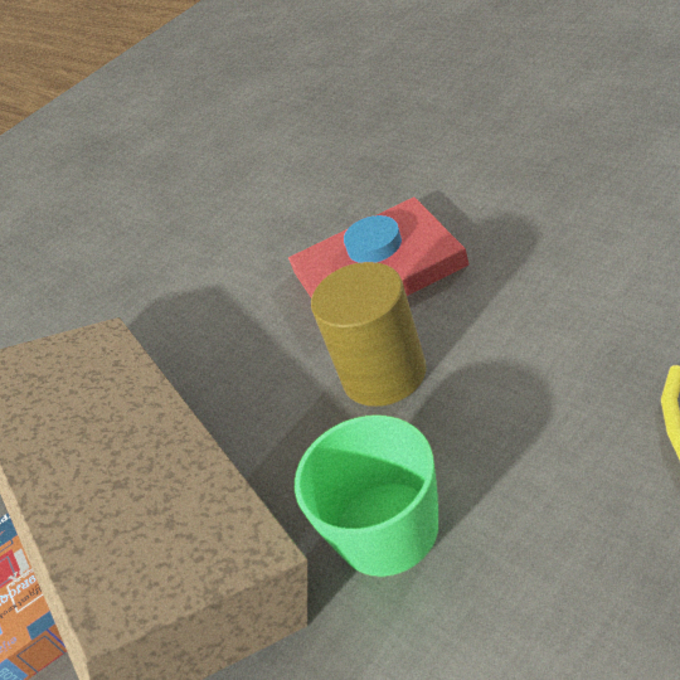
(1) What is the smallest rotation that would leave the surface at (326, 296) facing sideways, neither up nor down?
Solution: ~90°
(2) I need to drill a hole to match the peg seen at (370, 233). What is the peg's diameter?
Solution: ~0.028 metres
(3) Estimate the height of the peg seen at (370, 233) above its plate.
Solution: ~0.008 metres
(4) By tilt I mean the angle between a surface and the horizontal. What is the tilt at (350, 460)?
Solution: ~82°
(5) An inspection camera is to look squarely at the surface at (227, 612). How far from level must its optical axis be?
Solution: ~0°
